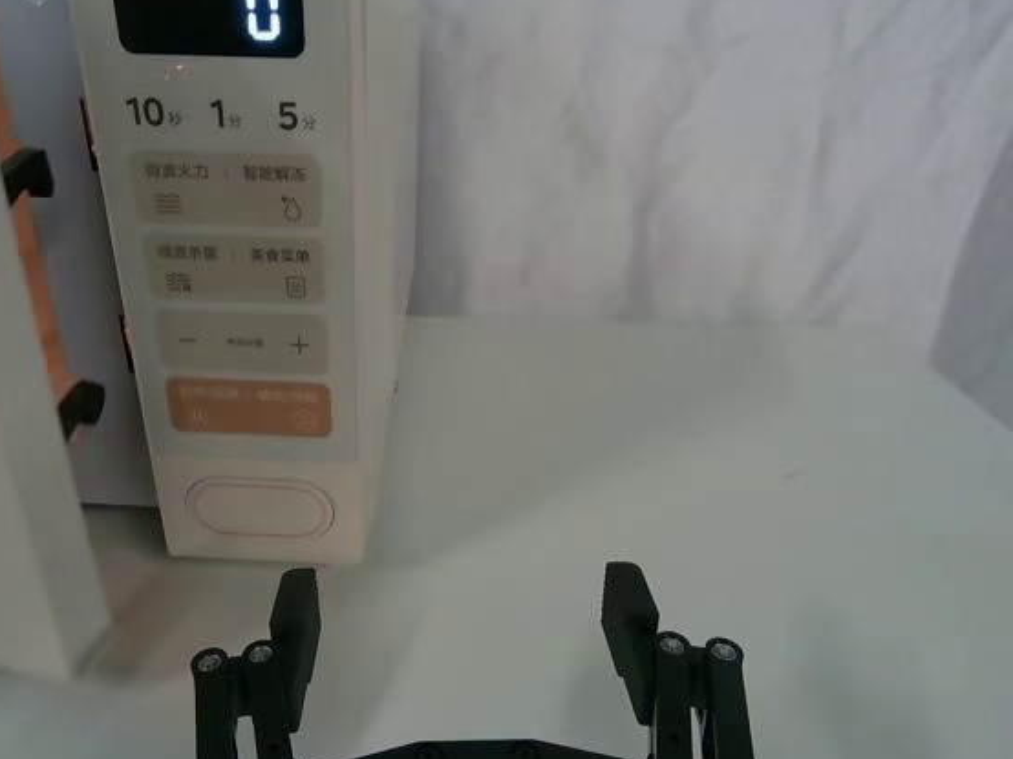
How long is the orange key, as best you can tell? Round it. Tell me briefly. At full length, the orange key measures close to 6 cm.
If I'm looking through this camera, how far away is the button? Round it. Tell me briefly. The button is at a depth of 28 cm.
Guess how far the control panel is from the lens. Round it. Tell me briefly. In this image, the depth of the control panel is roughly 23 cm.
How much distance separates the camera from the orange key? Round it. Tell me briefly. From the viewpoint of this photo, the orange key is 26 cm away.
